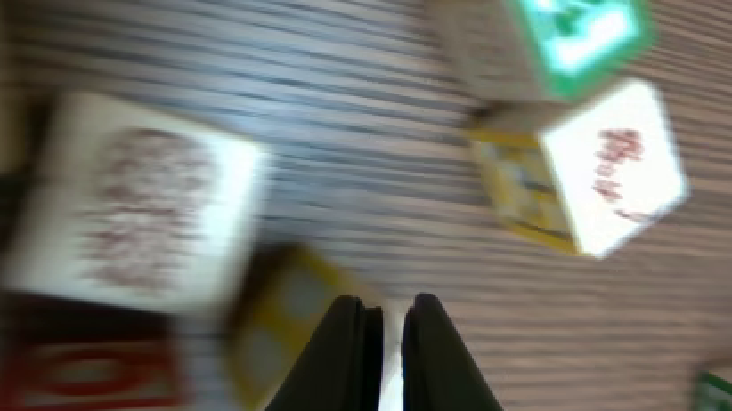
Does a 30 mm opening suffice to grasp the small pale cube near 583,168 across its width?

No

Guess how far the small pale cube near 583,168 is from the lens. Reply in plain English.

The distance from the camera to the small pale cube near 583,168 is 121 mm.

